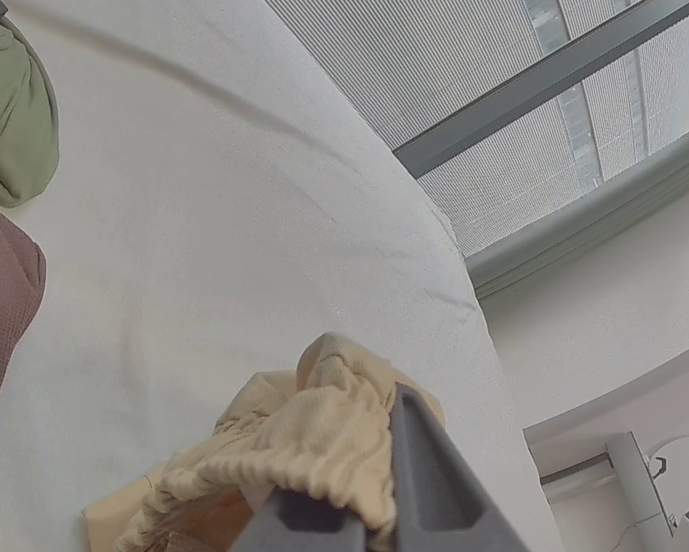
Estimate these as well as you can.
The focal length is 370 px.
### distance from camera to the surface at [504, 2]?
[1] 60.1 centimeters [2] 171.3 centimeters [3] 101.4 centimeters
[3] 101.4 centimeters

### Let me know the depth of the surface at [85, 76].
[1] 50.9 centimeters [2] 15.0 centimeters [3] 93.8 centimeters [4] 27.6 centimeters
[4] 27.6 centimeters

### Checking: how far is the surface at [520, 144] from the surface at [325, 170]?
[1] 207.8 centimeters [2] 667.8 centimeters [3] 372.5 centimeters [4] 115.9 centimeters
[4] 115.9 centimeters

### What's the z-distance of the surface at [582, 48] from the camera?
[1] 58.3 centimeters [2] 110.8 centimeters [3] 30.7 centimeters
[2] 110.8 centimeters

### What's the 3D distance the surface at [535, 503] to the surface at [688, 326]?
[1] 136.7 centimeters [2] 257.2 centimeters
[1] 136.7 centimeters

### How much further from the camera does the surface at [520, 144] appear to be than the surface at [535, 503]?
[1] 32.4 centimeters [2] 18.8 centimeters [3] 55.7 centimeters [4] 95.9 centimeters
[3] 55.7 centimeters

